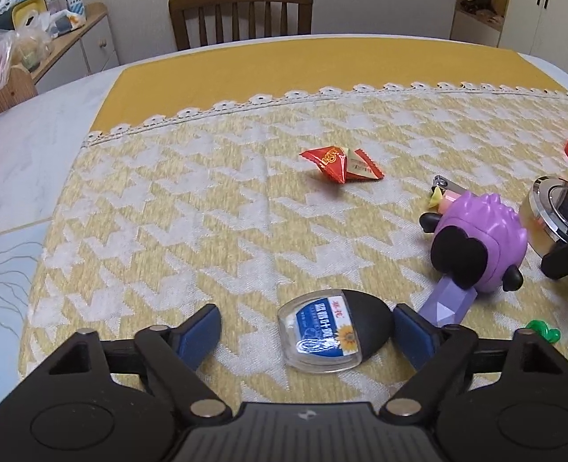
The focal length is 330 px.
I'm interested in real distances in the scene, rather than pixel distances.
Please compute the straight-line distance between the spot at pixel x=147, y=16 and the spot at pixel x=78, y=96. A rough figure will do. Use a full sentence.

The distance of the spot at pixel x=147, y=16 from the spot at pixel x=78, y=96 is about 699 mm.

I want to know how far the spot at pixel x=82, y=50 is from the camera. A rough figure will do. Use a full sentence.

The photo places the spot at pixel x=82, y=50 at a depth of 595 mm.

The spot at pixel x=78, y=96 and the spot at pixel x=147, y=16: which is further from the camera? Use a full sentence.

Comparing the spot at pixel x=147, y=16 and the spot at pixel x=78, y=96, the more distant object is the spot at pixel x=147, y=16.

Okay, how far behind the spot at pixel x=428, y=275 does the spot at pixel x=291, y=122 sit? A rough figure will do. Use a full sentence.

In this image, the spot at pixel x=291, y=122 is behind the spot at pixel x=428, y=275 by roughly 98 mm.

Of the two, the spot at pixel x=478, y=295 and the spot at pixel x=84, y=148, which is closest to the camera? Use a full sentence.

Of the spot at pixel x=478, y=295 and the spot at pixel x=84, y=148, the lower depth value goes to the spot at pixel x=478, y=295.

Could you work out the distance between the spot at pixel x=82, y=50 and the spot at pixel x=291, y=122? A rough figure will do. Use a full sentence.

A string stretched from the spot at pixel x=82, y=50 to the spot at pixel x=291, y=122 would measure 676 mm.

What is the direct line distance between the spot at pixel x=478, y=295 and the spot at pixel x=84, y=148? A rough figure will do. Use a full sentence.

From the spot at pixel x=478, y=295 to the spot at pixel x=84, y=148 it is 335 mm.

